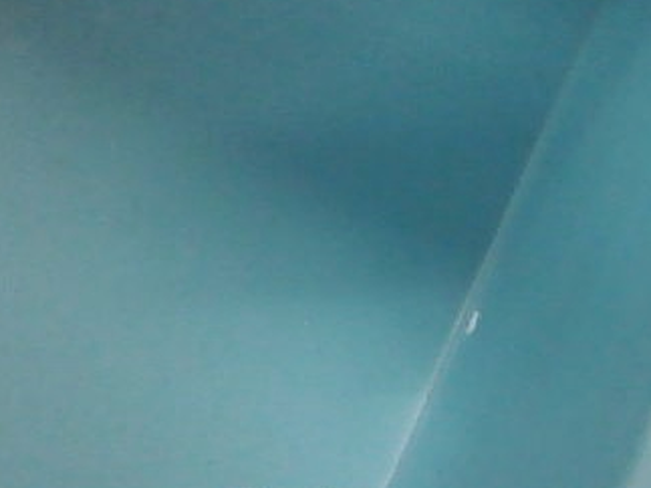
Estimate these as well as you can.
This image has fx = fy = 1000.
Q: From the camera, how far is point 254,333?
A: 176 mm.
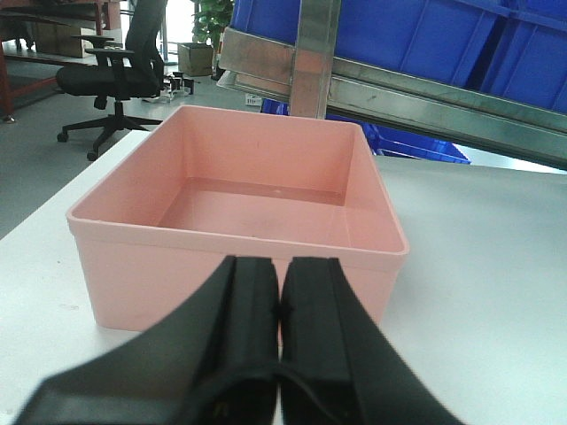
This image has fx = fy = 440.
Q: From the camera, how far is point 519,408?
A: 310 mm.
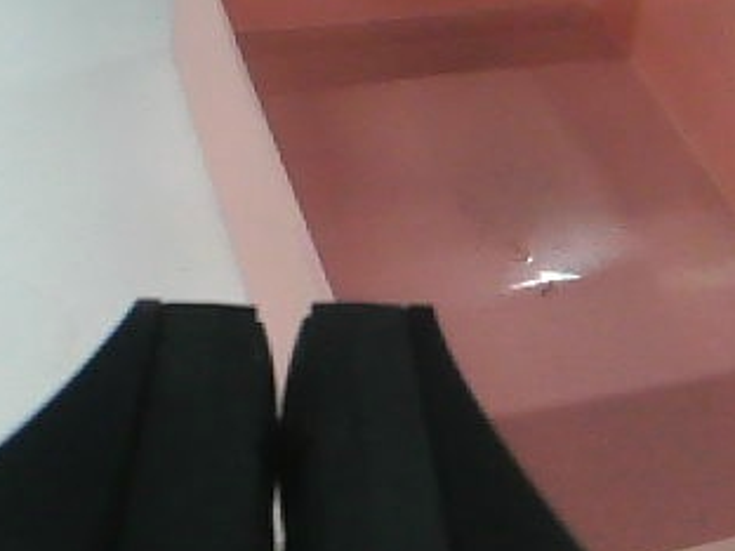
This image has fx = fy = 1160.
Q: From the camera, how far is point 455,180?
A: 470 mm.
